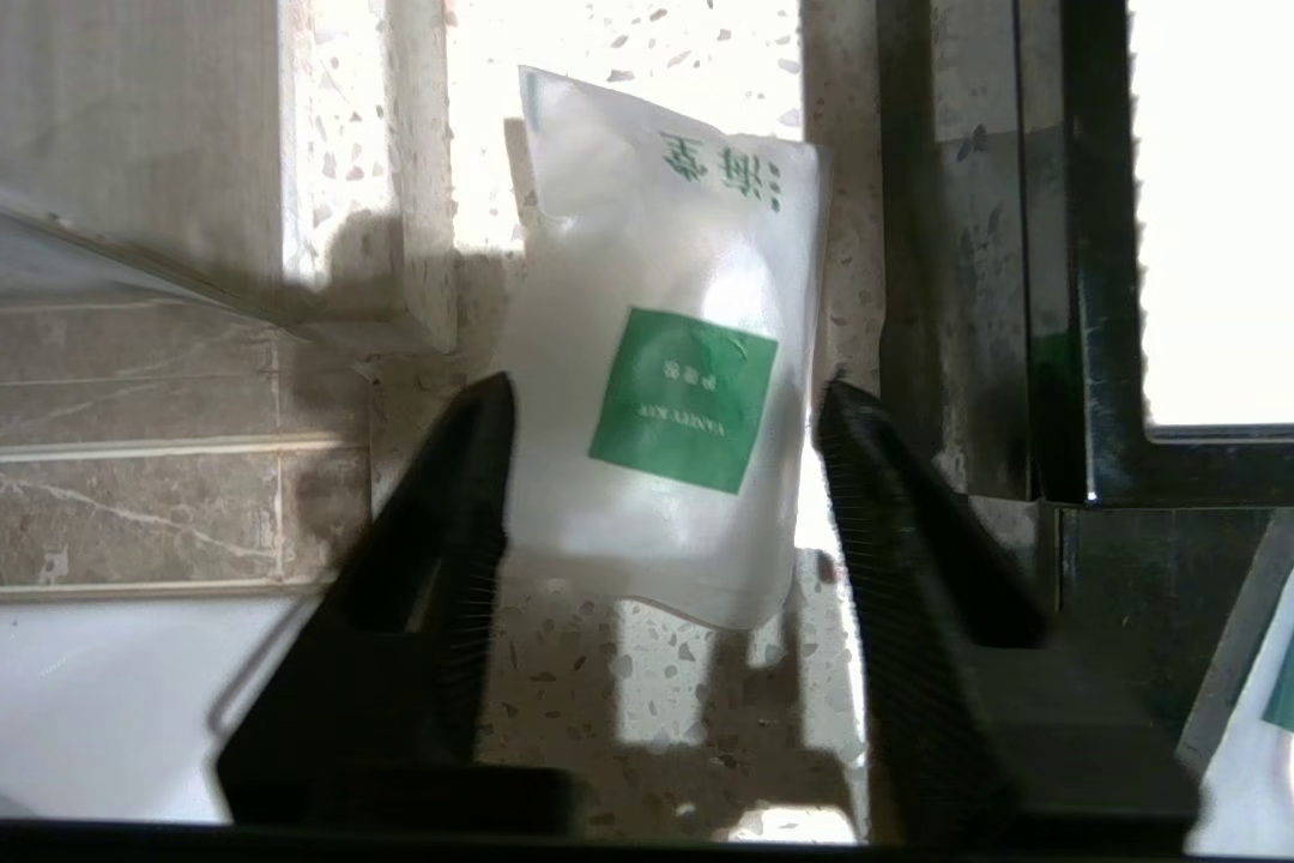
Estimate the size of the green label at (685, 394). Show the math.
True span ≈ 2.9 cm
Edges: (664, 476), (704, 322)
Span in pixels = √((704 − 664)² + (476 − 322)²) = 159 px
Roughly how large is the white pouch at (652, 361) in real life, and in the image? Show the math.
True span ≈ 9.1 cm
Edges: (632, 596), (675, 113)
Span in pixels = √((675 − 632)² + (596 − 113)²) = 485 px
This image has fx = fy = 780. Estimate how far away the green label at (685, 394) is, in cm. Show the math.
Depth = focal length × true span ÷ span in pixels = 780 × 2.9 ÷ 159 = 14.2 cm
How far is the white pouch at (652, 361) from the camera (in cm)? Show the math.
Depth = focal length × true span ÷ span in pixels = 780 × 9.1 ÷ 485 = 14.6 cm
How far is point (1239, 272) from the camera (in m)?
0.090
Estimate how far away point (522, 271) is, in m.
0.157
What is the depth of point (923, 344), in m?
0.136
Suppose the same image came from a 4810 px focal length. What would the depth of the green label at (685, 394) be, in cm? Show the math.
Depth = focal length × true span ÷ span in pixels = 4810 × 2.9 ÷ 159 = 87.7 cm
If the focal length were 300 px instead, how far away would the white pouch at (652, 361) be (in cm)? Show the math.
Depth = focal length × true span ÷ span in pixels = 300 × 9.1 ÷ 485 = 5.6 cm
